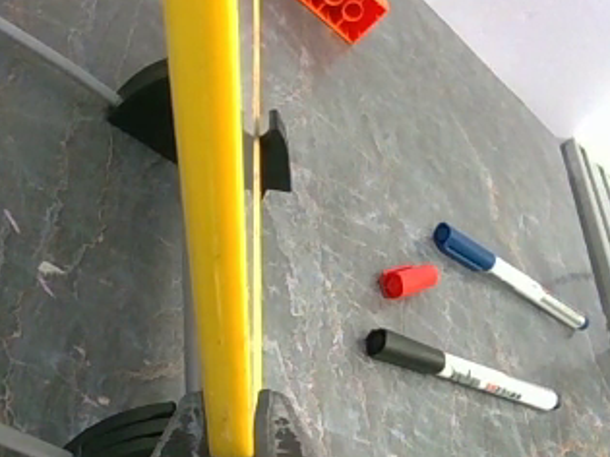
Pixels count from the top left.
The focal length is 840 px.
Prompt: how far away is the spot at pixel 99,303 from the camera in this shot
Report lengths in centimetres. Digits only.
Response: 23.8

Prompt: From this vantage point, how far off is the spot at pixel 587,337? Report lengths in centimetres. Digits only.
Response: 53.2

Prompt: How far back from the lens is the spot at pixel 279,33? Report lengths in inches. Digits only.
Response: 18.4

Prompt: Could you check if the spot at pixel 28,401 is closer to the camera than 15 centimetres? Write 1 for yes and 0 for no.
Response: 0

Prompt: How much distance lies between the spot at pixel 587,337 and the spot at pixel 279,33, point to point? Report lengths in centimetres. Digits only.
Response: 26.6

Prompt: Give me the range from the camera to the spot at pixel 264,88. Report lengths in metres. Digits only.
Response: 0.410

